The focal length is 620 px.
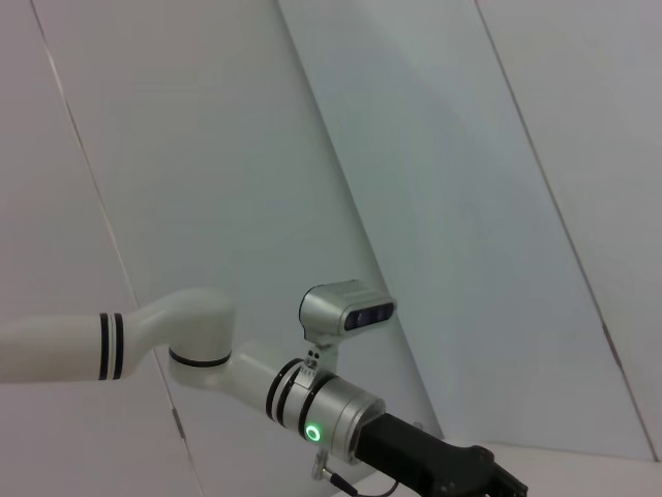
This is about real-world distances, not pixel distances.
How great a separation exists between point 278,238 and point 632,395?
1.934 feet

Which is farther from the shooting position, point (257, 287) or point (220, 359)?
point (257, 287)

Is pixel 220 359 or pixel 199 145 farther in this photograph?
pixel 199 145

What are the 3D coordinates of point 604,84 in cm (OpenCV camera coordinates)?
(28.9, -18.0, 68.6)

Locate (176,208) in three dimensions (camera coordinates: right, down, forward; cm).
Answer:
(-26.0, -6.7, 101.0)

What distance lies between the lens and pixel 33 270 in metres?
0.902

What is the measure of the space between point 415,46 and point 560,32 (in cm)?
24.6

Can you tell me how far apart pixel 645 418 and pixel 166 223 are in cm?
72.7

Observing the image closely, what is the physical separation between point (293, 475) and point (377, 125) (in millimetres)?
581

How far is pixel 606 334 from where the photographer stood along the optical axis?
0.765m

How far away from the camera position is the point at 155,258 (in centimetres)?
98.2

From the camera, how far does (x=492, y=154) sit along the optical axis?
0.842 metres

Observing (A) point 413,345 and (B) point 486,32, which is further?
(A) point 413,345

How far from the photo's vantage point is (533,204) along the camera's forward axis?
0.808 meters

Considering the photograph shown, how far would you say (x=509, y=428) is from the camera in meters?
0.942

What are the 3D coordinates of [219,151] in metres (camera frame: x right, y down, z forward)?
(-0.200, -0.166, 1.059)

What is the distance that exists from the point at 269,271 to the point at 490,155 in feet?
1.377

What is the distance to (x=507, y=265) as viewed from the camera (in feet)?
2.852

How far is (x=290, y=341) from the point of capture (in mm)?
1050

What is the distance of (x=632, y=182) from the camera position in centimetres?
68.8

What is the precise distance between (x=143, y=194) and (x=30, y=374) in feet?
1.635
